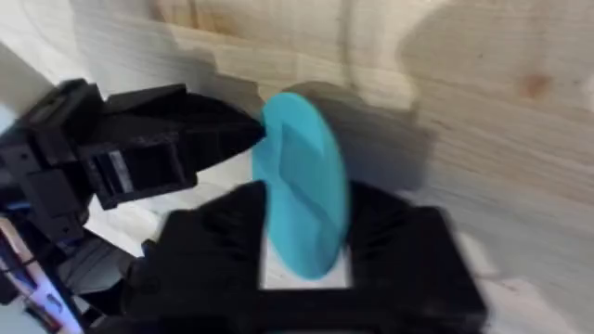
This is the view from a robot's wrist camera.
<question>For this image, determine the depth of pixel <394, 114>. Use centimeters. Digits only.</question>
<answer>19</answer>
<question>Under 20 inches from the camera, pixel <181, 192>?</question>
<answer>yes</answer>
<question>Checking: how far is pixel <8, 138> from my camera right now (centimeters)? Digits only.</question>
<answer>16</answer>
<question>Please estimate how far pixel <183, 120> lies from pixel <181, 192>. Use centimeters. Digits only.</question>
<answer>15</answer>
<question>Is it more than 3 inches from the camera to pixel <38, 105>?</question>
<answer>yes</answer>
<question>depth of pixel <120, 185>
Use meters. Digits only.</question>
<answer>0.19</answer>
